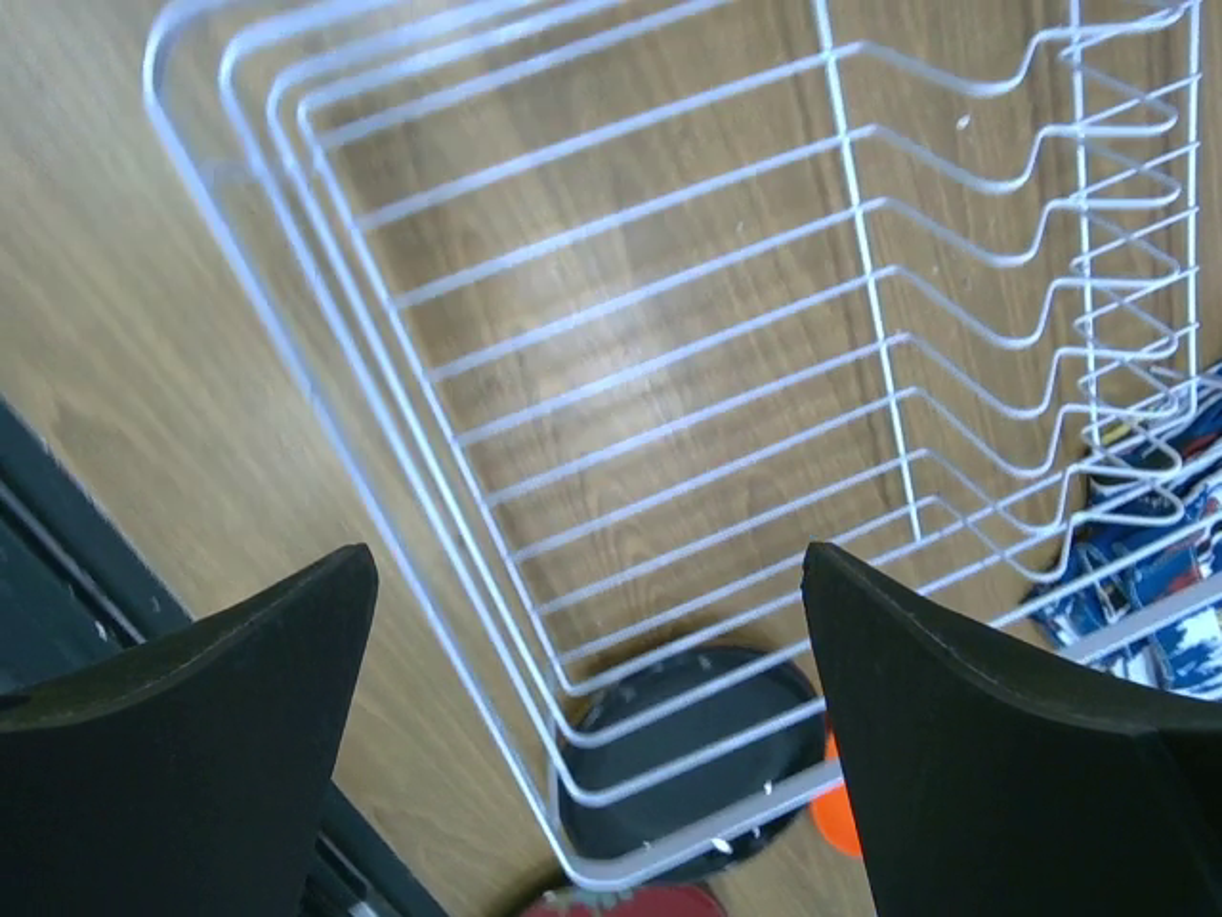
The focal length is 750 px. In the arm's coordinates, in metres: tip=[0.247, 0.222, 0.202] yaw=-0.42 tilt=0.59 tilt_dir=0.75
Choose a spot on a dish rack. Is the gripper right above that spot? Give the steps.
Dish rack: pixel (604, 333)
Going straight down, the gripper lands at: (489, 369)
Error right in the image ≈ 0.051 m
Error up in the image ≈ 0.013 m
Image right, in the arm's axes = (cos(yaw), sin(yaw)) = (cos(-0.42), sin(-0.42)) = (0.913, -0.408)
Image up, in the arm's axes = (-sin(yaw), cos(yaw)) = (0.408, 0.913)
Move = error right * image right + error up * image up = 0.051 * (0.913, -0.408) + 0.013 * (0.408, 0.913) = (0.052, -0.009) m
Target = tip + move = (0.247, 0.222) + (0.052, -0.009) = (0.299, 0.213) m
Length of the move = sqrt(0.052^2 + (-0.009)^2) = 0.053 m
Lined up (within 0.02 m)? 0.053 >= 0.02, so no
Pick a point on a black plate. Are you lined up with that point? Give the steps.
Black plate: pixel (608, 831)
Going straight down, the gripper lands at: (489, 369)
Error right in the image ≈ 0.047 m
Error up in the image ≈ -0.254 m
Image right, in the arm's axes = (cos(yaw), sin(yaw)) = (cos(-0.42), sin(-0.42)) = (0.913, -0.408)
Image up, in the arm's axes = (-sin(yaw), cos(yaw)) = (0.408, 0.913)
Move = error right * image right + error up * image up = 0.047 * (0.913, -0.408) + (-0.254) * (0.408, 0.913) = (-0.061, -0.251) m
Target = tip + move = (0.247, 0.222) + (-0.061, -0.251) = (0.186, -0.029) m
Length of the move = sqrt((-0.061)^2 + (-0.251)^2) = 0.258 m
Lined up (within 0.02 m)? 0.258 >= 0.02, so no
